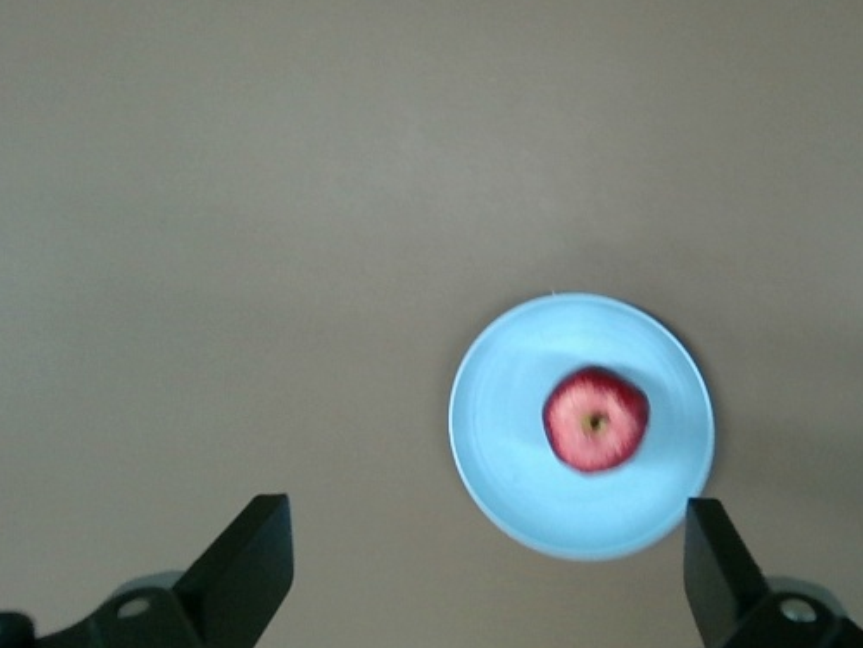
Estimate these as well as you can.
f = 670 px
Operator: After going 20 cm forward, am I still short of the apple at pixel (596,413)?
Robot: Yes
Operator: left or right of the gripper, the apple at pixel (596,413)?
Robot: Right, no doubt.
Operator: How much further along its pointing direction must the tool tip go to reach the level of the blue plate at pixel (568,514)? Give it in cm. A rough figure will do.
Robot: The blue plate at pixel (568,514) is 34 cm ahead.
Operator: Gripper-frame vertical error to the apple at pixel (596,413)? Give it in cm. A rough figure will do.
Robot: In the gripper frame, the vertical correction needed to align with the apple at pixel (596,413) is 5 cm down.
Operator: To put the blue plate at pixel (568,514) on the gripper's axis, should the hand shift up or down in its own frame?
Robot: For pointing at the blue plate at pixel (568,514), the required vertical shift in the end effector's frame is down.
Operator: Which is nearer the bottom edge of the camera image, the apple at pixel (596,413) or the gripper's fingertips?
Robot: The gripper's fingertips are closer to the bottom edge than the apple at pixel (596,413).
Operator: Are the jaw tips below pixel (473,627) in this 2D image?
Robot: No.
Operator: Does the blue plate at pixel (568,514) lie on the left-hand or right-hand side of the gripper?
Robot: Looks like right.
